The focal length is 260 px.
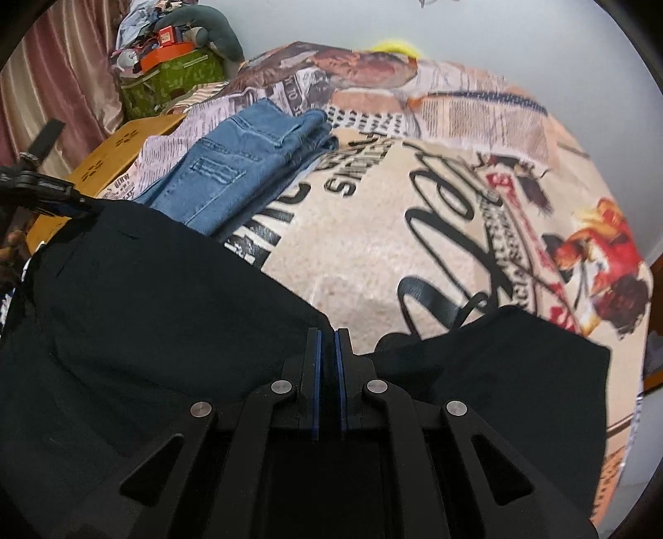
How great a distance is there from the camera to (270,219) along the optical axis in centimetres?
17.0

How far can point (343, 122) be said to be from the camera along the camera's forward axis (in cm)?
33.4

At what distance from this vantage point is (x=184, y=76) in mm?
867

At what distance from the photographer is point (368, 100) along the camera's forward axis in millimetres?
327

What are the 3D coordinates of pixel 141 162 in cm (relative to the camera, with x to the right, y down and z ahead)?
(-30.8, -19.0, 31.8)

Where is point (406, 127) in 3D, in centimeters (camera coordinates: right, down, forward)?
(11.6, -21.0, 30.7)

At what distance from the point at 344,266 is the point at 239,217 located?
118 mm

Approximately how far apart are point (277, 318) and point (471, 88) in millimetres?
433

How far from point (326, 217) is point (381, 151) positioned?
113 mm

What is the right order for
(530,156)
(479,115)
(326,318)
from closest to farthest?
(326,318), (530,156), (479,115)

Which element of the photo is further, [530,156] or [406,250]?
[530,156]

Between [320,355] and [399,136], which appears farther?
[399,136]

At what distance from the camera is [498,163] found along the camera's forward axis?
0.785ft

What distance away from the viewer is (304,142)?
0.259 m

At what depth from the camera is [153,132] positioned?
17.78 inches

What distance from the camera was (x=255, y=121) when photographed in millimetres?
306

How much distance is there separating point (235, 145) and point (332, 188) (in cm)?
19.7

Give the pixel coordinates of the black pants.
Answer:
[124, 311]
